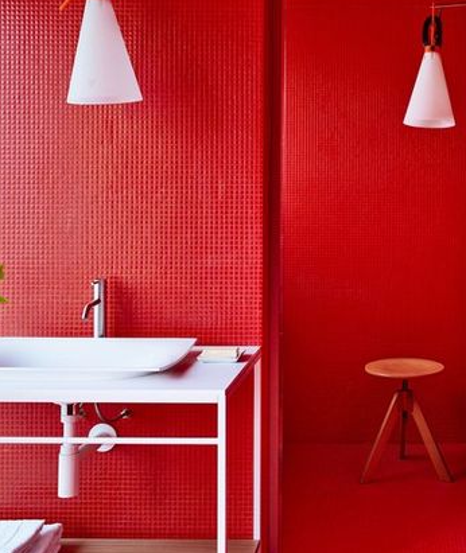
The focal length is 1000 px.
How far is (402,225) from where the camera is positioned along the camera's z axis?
5.49 meters

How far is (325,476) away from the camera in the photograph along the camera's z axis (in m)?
5.03

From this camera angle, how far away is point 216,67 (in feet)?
11.8

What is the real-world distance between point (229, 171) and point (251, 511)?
1223 mm

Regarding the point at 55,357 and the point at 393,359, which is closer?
the point at 55,357

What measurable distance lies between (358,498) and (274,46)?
2.20 meters

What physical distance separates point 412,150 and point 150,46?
7.43 feet

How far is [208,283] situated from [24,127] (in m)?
0.87

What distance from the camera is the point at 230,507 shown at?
11.7 feet

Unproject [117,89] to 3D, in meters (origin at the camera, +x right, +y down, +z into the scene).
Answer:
(-0.35, -0.57, 3.09)

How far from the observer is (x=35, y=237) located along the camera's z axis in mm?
3638

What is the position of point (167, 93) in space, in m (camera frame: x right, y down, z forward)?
(-0.23, -0.65, 3.60)

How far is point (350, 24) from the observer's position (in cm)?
540

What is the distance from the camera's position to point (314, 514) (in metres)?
4.48

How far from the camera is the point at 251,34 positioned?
140 inches

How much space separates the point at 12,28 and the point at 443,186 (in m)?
2.70

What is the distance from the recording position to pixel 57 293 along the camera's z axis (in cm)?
363

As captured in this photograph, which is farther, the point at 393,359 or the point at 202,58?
the point at 393,359

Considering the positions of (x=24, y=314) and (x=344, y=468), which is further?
(x=344, y=468)

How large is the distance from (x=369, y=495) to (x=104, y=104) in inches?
93.9

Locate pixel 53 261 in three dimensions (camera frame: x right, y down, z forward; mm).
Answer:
(-651, -53, 3632)
